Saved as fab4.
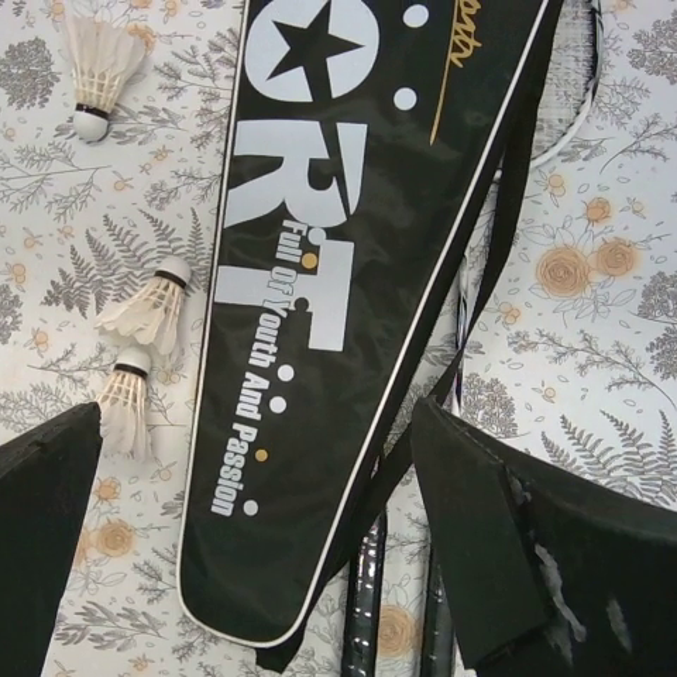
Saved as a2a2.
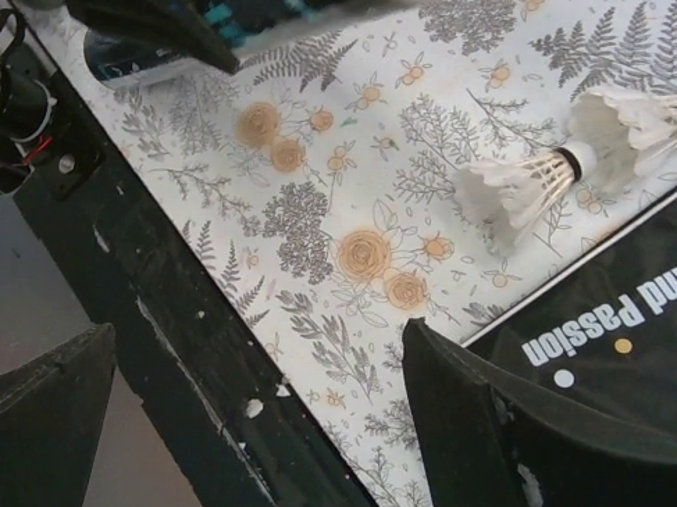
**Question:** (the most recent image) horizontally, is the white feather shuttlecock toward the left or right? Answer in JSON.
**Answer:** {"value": "right"}

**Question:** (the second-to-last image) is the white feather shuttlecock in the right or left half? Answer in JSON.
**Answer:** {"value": "left"}

